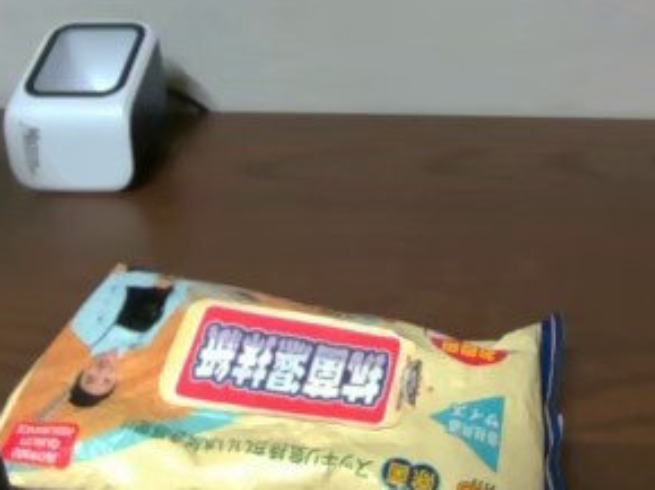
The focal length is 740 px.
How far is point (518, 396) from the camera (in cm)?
26.9
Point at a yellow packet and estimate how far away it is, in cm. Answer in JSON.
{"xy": [220, 400], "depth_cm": 27.2}
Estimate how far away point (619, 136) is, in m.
0.552
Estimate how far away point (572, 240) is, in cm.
43.5
